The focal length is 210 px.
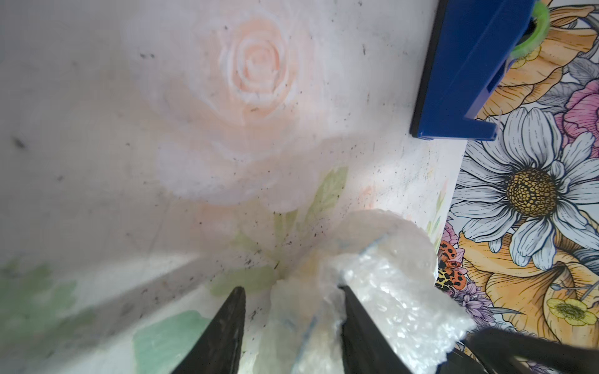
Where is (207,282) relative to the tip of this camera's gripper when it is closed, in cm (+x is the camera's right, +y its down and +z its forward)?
(-4.0, -0.6, 0.2)

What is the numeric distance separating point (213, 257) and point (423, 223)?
0.386 meters

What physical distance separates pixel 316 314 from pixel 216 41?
0.110 metres

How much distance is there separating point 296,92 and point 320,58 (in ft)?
0.075

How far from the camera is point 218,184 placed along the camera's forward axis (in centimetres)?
8.7

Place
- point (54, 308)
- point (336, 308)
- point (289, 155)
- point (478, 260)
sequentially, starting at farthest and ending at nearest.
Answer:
point (478, 260) → point (289, 155) → point (336, 308) → point (54, 308)

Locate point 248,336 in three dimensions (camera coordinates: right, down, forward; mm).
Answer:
(-27, 88, 126)

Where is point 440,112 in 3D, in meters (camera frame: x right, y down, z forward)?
(0.142, -0.062, 0.201)

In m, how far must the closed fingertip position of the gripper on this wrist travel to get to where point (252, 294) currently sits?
0.034

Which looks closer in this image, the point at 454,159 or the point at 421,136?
the point at 421,136

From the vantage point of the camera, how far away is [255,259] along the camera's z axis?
0.376 ft

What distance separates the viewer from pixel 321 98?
11.7cm

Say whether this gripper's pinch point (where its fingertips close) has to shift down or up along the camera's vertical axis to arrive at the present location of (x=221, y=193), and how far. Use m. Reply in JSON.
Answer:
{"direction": "up", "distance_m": 0.046}

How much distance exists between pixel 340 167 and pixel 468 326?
0.119m

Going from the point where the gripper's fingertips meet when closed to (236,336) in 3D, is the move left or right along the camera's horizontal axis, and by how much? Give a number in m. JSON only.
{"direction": "left", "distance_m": 0.021}

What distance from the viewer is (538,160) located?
0.463 meters

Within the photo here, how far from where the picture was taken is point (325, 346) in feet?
0.291

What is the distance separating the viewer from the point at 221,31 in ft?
0.240

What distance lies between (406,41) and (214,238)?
0.195 m

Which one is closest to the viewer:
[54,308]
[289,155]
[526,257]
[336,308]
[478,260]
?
[54,308]

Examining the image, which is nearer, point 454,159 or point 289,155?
point 289,155

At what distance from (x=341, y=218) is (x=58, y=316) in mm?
148

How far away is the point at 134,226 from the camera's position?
0.234ft

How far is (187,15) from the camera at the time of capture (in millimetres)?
66

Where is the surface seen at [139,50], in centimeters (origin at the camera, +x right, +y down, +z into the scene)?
(-4.4, -3.6, 6.1)

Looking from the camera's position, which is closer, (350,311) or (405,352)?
(350,311)

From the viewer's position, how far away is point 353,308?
0.081 meters
